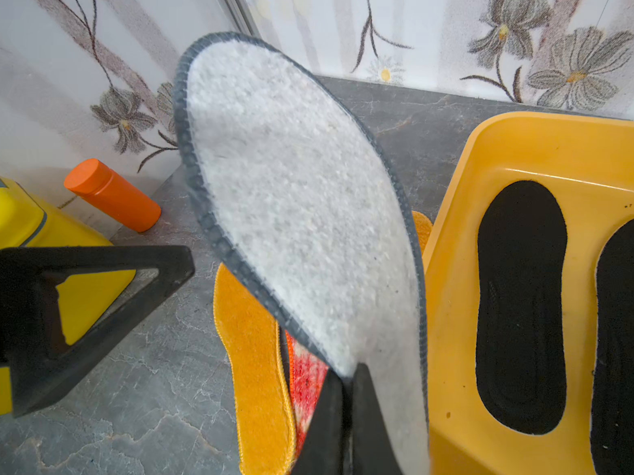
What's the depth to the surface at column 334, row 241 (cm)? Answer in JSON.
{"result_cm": 10.1}
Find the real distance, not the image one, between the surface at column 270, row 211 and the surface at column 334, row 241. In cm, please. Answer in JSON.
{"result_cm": 2.5}
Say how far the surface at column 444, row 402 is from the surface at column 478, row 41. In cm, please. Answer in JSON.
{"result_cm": 43.8}
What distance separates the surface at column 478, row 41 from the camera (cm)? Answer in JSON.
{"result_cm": 36.7}
